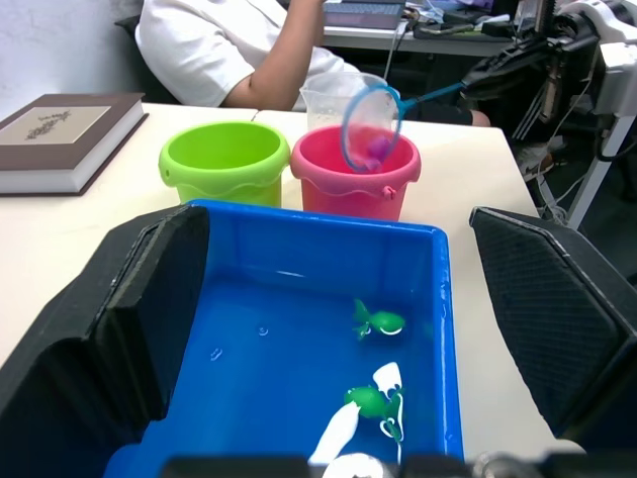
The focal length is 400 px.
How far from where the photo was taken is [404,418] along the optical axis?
0.232 meters

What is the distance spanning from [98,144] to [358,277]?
415mm

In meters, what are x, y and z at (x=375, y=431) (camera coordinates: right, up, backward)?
(0.033, -0.112, -0.230)

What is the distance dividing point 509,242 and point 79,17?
0.971 meters

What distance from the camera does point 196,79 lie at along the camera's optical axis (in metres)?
0.839

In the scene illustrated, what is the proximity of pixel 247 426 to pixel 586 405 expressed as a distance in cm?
21.2

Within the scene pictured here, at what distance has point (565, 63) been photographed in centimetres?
31.1

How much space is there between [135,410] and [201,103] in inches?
35.00

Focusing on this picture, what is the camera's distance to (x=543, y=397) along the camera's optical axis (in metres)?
0.072

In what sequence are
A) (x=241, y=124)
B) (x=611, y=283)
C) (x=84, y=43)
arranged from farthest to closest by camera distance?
(x=84, y=43)
(x=241, y=124)
(x=611, y=283)

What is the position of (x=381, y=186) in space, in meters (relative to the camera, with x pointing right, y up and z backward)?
(0.052, 0.043, -0.328)

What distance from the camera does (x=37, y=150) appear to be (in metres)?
0.508

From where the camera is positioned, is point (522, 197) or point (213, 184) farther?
point (522, 197)

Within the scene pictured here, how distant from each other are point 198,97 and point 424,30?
651mm

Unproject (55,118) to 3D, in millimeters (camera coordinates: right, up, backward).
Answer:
(-394, 180, -587)

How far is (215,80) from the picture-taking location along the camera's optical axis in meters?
0.823

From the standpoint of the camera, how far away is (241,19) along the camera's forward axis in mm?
859

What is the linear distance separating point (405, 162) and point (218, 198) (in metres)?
0.176

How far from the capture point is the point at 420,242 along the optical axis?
0.284 metres

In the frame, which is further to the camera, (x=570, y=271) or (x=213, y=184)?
(x=213, y=184)

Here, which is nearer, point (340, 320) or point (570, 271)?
point (570, 271)

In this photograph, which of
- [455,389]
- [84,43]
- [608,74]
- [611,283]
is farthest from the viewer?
[84,43]

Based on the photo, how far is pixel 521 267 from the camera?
78mm
